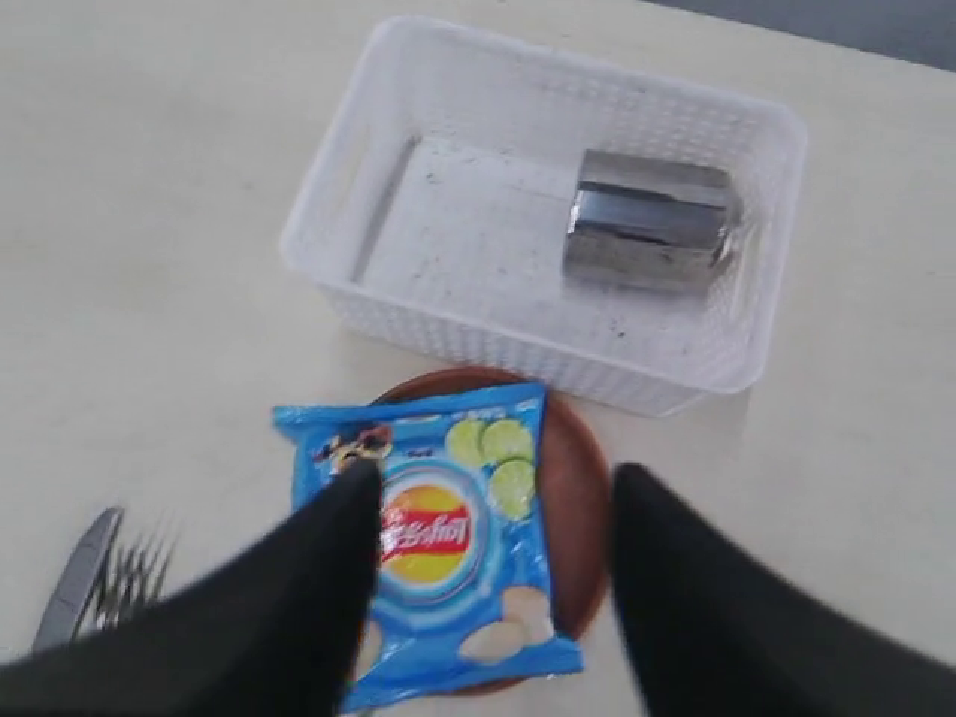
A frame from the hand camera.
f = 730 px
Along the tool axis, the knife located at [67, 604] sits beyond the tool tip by 188 mm.
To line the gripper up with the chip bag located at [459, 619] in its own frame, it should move 7 mm to the left and 150 mm down.
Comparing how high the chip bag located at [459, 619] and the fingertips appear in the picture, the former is lower.
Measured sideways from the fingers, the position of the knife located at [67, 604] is 194 mm to the left.
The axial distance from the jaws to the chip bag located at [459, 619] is 149 mm.
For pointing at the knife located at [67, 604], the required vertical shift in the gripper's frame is down.
